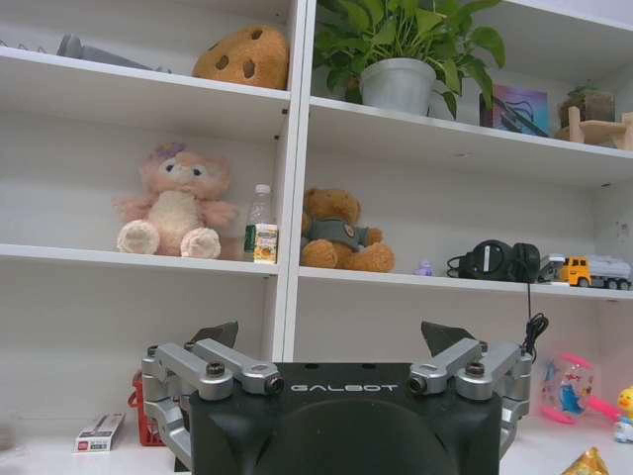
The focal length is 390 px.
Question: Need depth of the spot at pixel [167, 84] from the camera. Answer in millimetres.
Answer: roughly 729 mm

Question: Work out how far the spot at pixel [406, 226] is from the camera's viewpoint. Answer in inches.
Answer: roughly 41.9 in

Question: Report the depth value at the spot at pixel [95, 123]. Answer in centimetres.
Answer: roughly 91.4 cm

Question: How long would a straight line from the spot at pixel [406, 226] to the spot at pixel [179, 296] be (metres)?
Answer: roughly 0.614 m

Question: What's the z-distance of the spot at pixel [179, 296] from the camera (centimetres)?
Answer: roughly 90.5 cm

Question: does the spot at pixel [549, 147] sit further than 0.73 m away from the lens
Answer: yes

